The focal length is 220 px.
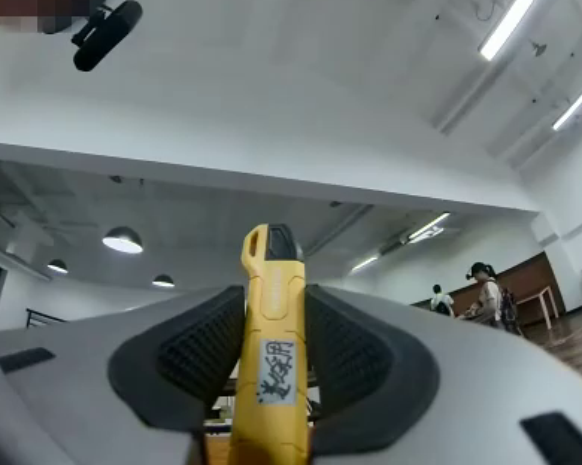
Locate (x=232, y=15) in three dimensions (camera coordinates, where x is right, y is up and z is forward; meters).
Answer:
(-0.583, 2.191, 1.577)

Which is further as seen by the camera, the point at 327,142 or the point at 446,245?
the point at 446,245

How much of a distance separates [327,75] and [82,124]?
268.2 cm

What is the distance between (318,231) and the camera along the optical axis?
6.49 meters

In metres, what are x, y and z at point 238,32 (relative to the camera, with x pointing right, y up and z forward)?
(-0.547, 2.115, 1.753)

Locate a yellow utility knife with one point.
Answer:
[269,380]

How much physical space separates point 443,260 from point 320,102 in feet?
19.54

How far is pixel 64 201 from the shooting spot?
391.9 cm

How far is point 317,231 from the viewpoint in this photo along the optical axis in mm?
6487

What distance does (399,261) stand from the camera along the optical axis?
7.47 metres

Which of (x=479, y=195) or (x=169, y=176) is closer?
(x=169, y=176)

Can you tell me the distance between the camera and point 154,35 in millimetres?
1568

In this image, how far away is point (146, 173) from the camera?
136.5 centimetres

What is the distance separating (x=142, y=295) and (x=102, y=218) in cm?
268.7

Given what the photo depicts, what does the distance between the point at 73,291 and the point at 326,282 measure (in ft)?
27.48

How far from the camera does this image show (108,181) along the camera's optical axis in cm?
362.5

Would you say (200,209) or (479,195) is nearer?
(479,195)

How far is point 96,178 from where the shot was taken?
11.435 feet
